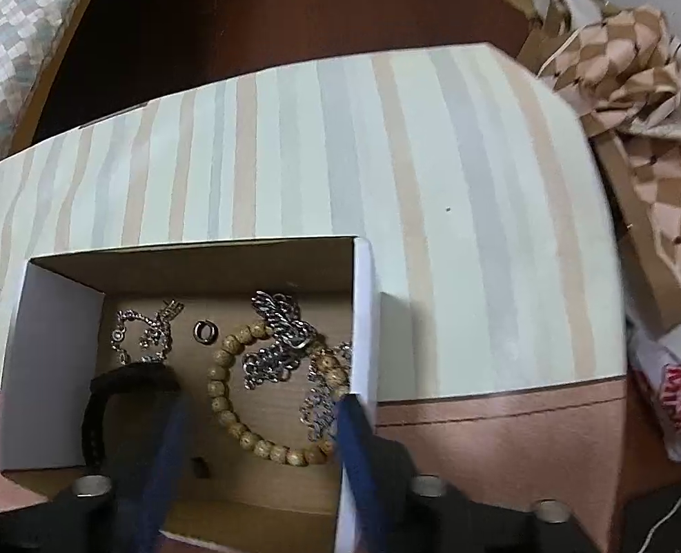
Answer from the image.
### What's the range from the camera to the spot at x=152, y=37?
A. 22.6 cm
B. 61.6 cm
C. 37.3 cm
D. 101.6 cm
D. 101.6 cm

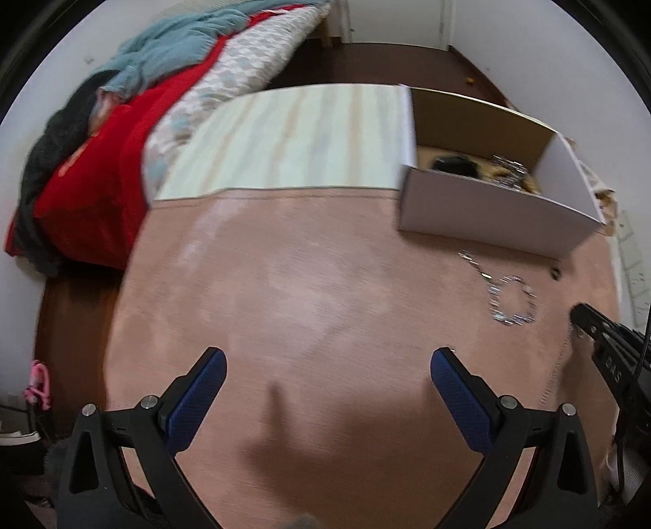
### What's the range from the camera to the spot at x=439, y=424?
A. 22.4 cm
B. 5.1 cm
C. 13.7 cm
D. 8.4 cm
C. 13.7 cm

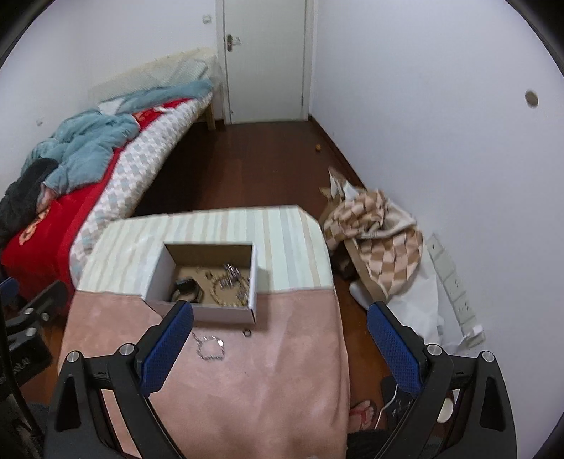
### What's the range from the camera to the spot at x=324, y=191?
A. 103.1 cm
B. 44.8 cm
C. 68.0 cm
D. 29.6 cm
A. 103.1 cm

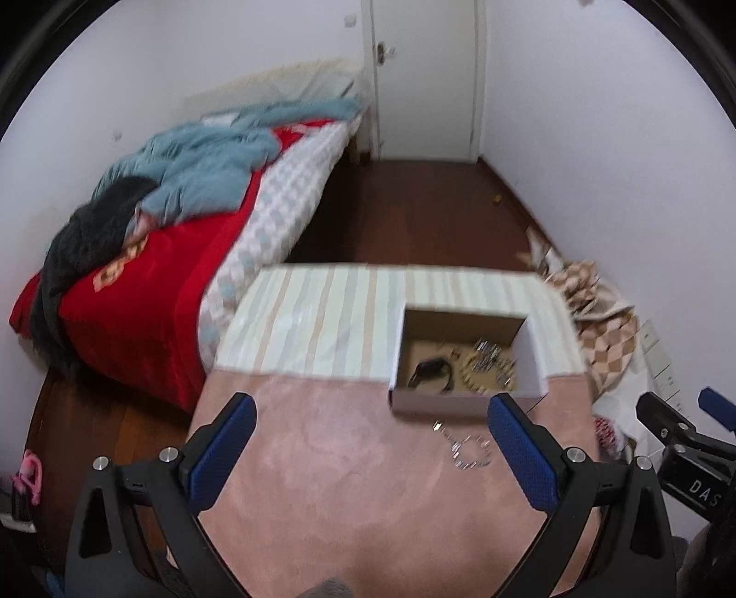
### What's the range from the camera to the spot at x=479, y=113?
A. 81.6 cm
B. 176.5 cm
B. 176.5 cm

